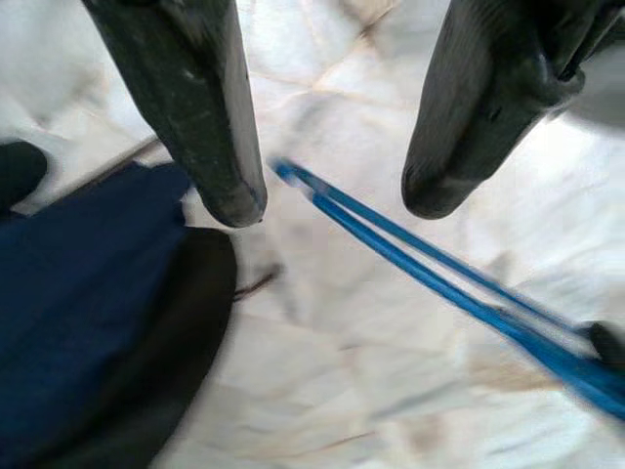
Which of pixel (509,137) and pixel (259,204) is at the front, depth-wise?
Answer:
pixel (509,137)
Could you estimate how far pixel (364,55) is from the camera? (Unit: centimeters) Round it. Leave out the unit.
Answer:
72
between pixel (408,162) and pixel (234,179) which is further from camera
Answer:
pixel (408,162)
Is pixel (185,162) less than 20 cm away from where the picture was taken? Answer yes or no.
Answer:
Yes.
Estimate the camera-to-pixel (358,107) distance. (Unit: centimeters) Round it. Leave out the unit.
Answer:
77
